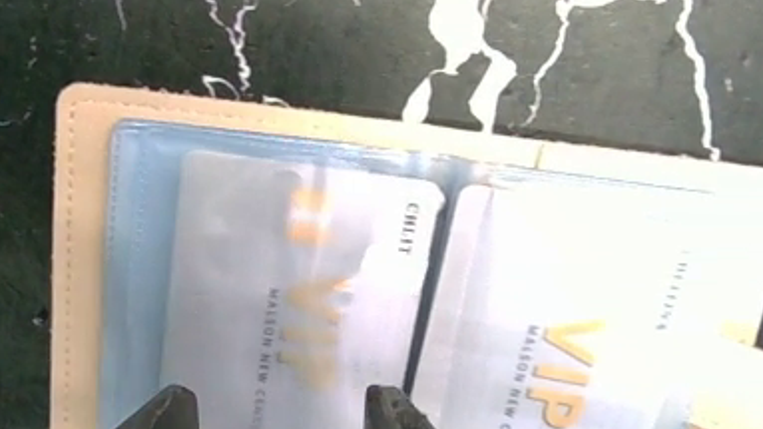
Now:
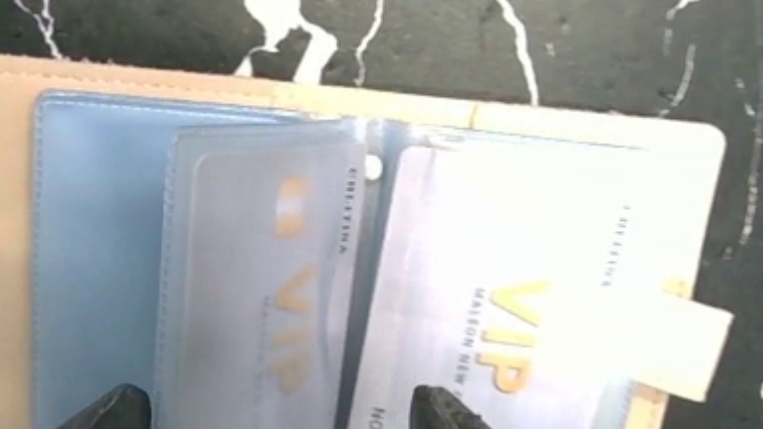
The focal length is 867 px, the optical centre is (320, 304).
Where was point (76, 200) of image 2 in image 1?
moved
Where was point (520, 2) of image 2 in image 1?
[703, 37]
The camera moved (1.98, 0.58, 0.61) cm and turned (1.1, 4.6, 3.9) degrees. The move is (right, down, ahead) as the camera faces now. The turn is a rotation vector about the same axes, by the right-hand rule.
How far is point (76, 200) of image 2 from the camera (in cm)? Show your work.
Match in image 1: it moved, so can't triangulate
Depth ≈ 17.3 cm
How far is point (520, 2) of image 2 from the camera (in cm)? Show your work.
Match in image 1: (703, 37)
Lens distortion: small
Without the rotation = (703, 37) rotated by (-1.1, -4.6, -3.9) degrees = (603, 41)
Parallax in x = 603 - 520 = 83 px
Pixels from centre = 603 - 320 = 283 px
Depth = (focal length · move right - pixels from centre · move ahead) / parallax = (867 · 1.98 - 283 · 0.61) / 83 = (1716.66 - 172.63) / 83 = 1544.03 / 83 = 18.6 cm
